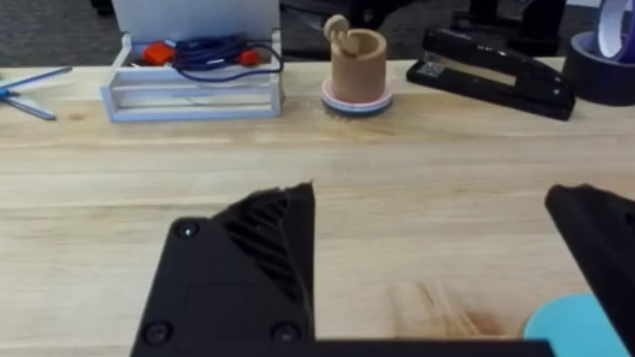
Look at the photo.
the turquoise plate @ (581,350) range from camera: 33 centimetres.
estimated depth of the spot at (435,111): 56 centimetres.
the spot at (352,265) distance from viewpoint: 39 centimetres.
